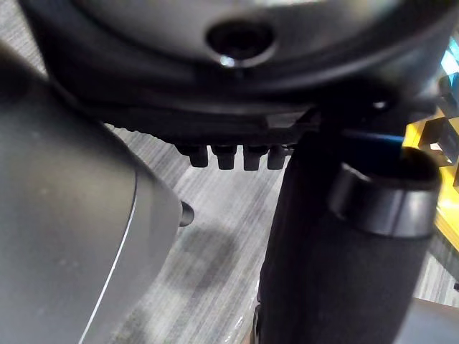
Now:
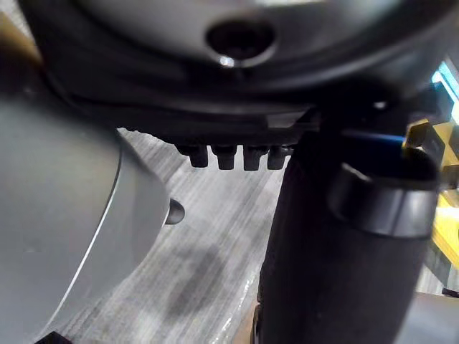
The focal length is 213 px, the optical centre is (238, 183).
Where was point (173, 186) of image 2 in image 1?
[182, 188]
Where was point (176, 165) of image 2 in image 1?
[183, 168]
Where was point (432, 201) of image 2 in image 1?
on the gripper
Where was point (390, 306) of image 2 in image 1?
on the gripper
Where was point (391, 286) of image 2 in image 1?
on the gripper
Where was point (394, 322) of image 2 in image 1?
on the gripper
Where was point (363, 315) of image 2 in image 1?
on the gripper
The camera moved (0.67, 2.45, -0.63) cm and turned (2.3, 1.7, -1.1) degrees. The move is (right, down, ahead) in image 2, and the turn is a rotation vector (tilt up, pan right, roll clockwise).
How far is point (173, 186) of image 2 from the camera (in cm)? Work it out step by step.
In image 1: (182, 188)
Lens distortion: small
Corrected for the turn = (182, 188) rotated by (-2.3, -1.7, 1.1) degrees = (175, 195)
Parallax in y = 195 − 186 = 9 px, too small to triangulate
Depth ≈ 55.3 cm
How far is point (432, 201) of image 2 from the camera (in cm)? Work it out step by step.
In image 1: it moves with the camera, so can't triangulate
Depth ≈ 3.8 cm
